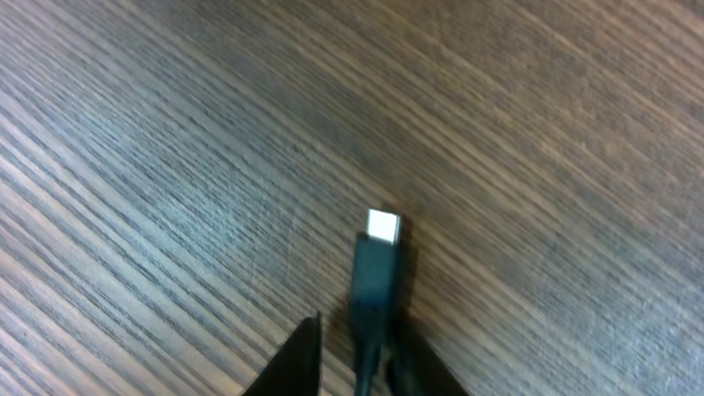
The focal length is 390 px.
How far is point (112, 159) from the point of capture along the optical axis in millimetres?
107

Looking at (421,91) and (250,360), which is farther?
(250,360)

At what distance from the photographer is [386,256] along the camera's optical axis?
0.087 metres

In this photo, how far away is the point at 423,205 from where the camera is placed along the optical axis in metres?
0.091

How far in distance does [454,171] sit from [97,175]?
97 mm

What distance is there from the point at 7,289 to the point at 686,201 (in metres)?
0.185

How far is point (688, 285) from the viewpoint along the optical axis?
82 millimetres

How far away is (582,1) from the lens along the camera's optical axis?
7.7 cm

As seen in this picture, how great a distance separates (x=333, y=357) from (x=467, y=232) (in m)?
0.048

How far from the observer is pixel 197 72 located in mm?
98

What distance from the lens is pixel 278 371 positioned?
6.7cm

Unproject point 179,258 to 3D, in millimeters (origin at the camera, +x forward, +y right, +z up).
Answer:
(107, -47, -17)

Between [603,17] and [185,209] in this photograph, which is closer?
[603,17]

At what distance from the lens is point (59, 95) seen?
108 millimetres

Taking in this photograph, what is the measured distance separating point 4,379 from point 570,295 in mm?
173

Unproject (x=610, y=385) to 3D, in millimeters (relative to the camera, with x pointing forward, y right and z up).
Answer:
(88, 60, -43)

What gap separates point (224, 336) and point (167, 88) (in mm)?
68

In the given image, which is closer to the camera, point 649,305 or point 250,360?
point 649,305

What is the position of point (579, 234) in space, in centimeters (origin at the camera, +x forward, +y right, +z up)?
(8.5, 5.0, -0.8)

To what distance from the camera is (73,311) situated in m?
0.119

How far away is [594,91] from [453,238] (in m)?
0.043
